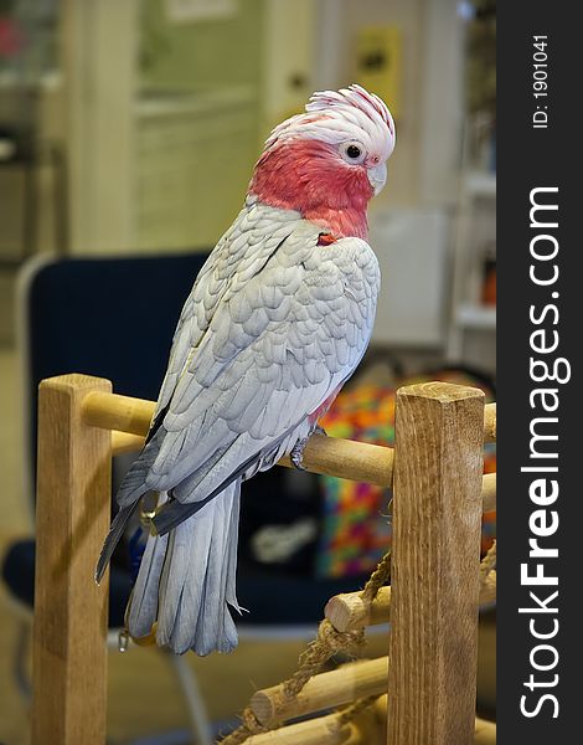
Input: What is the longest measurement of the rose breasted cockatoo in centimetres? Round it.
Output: 33
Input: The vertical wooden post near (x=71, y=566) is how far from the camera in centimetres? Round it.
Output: 115
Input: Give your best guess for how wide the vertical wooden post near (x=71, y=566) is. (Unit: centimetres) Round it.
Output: 5
